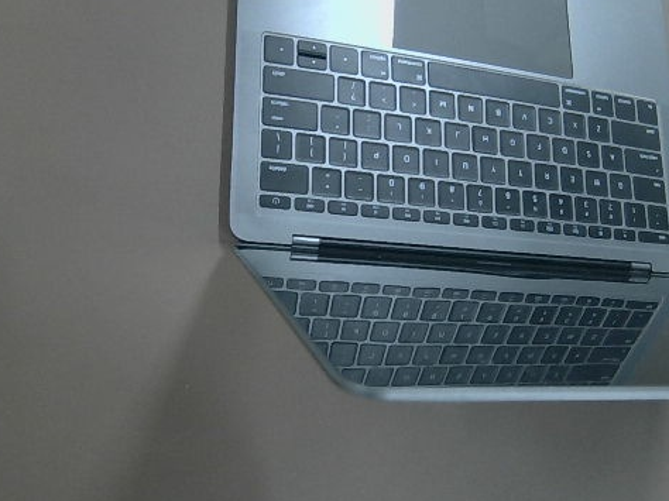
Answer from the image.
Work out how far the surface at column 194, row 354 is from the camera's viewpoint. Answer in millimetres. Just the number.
330

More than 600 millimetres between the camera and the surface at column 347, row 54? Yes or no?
No.

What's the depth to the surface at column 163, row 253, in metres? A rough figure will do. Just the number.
0.34

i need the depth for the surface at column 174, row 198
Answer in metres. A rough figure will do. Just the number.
0.34

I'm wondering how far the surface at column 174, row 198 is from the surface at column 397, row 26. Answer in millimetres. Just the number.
171

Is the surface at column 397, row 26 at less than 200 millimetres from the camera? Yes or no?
No.

